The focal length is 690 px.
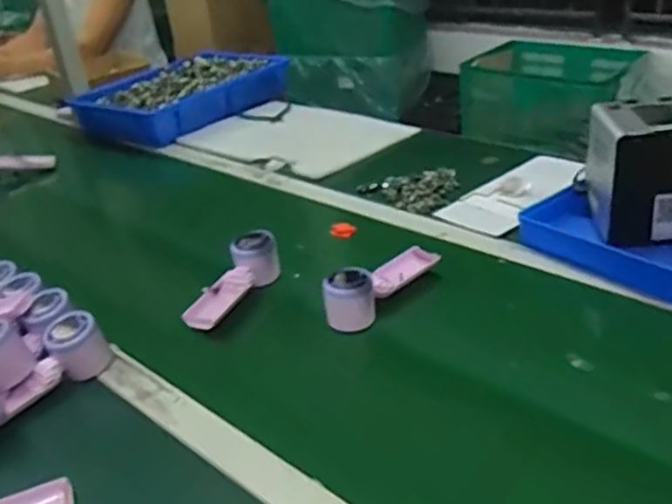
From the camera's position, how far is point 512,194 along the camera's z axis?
1.018m

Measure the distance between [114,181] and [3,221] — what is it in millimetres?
280

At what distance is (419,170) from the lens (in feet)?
3.691

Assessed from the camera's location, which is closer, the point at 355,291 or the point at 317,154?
the point at 355,291

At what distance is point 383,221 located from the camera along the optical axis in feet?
3.300

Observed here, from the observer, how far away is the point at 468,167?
112.8 cm

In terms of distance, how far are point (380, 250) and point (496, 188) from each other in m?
0.205

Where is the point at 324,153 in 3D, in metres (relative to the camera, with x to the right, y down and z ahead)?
(-0.023, -0.205, 1.435)

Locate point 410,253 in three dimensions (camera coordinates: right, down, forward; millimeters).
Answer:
(93, 2, 860)

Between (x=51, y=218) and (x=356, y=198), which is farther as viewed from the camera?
(x=51, y=218)

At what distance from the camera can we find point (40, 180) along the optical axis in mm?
1384

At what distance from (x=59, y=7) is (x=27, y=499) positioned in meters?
1.318

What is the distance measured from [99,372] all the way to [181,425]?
0.478ft

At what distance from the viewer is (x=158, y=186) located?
1.244m

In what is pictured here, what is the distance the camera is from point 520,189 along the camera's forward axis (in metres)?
1.018

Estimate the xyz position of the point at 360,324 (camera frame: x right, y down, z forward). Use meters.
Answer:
(0.027, 0.081, 0.774)

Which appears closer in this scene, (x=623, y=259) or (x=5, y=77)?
(x=623, y=259)

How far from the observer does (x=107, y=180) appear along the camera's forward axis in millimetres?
1308

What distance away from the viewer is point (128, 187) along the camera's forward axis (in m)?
1.264

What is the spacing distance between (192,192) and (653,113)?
2.425 ft

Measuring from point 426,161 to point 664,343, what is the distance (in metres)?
0.560

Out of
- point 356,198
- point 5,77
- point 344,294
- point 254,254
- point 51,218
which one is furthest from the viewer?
point 5,77

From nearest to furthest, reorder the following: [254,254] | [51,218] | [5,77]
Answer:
[254,254] → [51,218] → [5,77]
